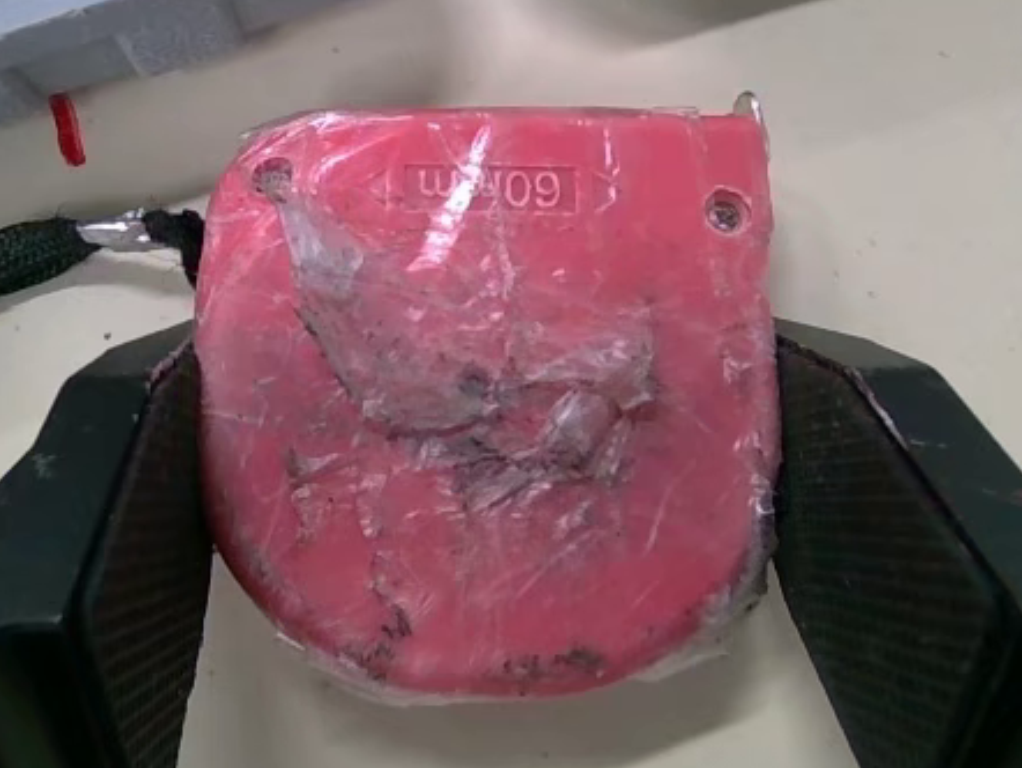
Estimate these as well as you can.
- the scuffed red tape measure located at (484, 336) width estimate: 5 cm
